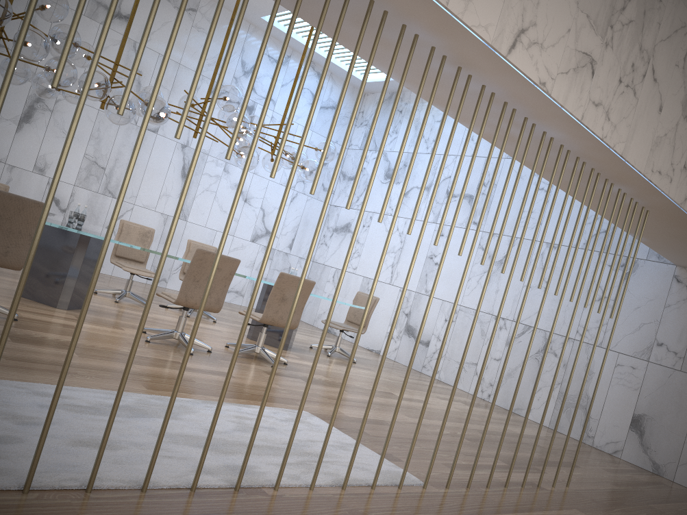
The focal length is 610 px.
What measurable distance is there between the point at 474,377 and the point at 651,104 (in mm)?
5754

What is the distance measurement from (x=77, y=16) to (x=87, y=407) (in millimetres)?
2145

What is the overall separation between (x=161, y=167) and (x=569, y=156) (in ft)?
24.9

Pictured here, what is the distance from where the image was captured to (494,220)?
3.85 m

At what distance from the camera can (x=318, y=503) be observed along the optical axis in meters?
3.09

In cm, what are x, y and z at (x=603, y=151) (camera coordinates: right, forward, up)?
(180, 420, 74)

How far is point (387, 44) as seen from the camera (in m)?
3.52

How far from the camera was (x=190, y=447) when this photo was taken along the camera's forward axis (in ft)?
10.7

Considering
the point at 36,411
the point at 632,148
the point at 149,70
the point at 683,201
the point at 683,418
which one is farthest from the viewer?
the point at 149,70

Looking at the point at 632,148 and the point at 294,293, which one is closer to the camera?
the point at 632,148

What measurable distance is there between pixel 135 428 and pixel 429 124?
914cm

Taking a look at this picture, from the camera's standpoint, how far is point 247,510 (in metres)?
2.74

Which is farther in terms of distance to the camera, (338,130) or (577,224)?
(338,130)

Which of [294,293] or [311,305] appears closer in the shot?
[294,293]

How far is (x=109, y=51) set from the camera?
9.52 metres

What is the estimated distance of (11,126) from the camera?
8.85 meters

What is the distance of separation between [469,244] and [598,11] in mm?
6407

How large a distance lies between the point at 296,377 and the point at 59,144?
572 centimetres

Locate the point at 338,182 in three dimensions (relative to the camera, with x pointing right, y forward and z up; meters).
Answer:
(-0.10, 12.83, 1.58)

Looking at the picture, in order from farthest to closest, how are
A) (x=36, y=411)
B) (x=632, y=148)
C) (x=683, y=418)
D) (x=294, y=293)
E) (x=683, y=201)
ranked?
(x=683, y=418) → (x=294, y=293) → (x=683, y=201) → (x=632, y=148) → (x=36, y=411)

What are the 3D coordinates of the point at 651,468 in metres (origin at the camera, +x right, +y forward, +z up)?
(3.65, 7.22, -2.51)

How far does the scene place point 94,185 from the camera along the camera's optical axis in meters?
9.73

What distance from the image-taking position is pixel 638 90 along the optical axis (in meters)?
4.17
